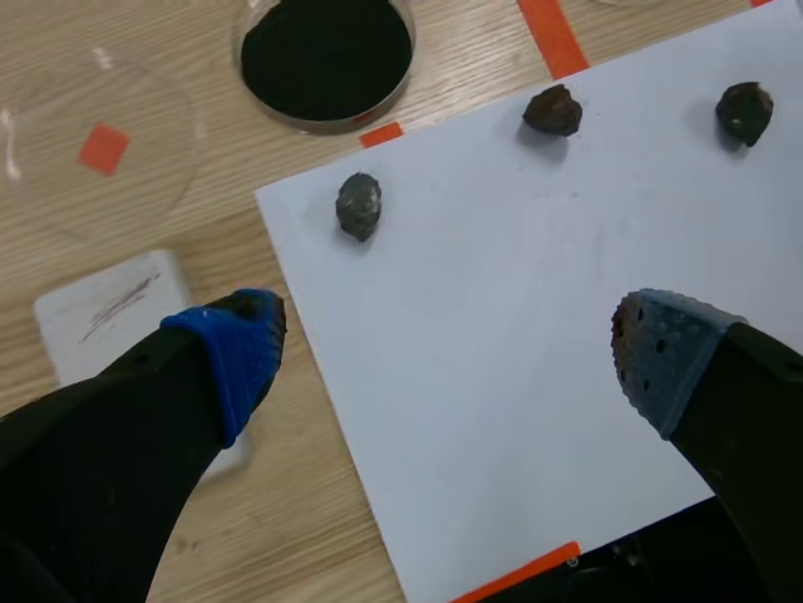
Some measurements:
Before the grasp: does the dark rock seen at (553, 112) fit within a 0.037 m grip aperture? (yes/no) yes
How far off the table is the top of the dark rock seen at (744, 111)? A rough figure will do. approx. 0.02 m
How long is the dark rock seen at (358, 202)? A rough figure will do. approx. 0.03 m
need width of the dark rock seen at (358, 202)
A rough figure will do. approx. 0.02 m
